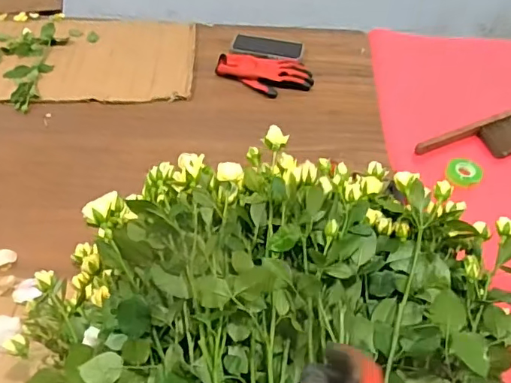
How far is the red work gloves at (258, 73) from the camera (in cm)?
112.3
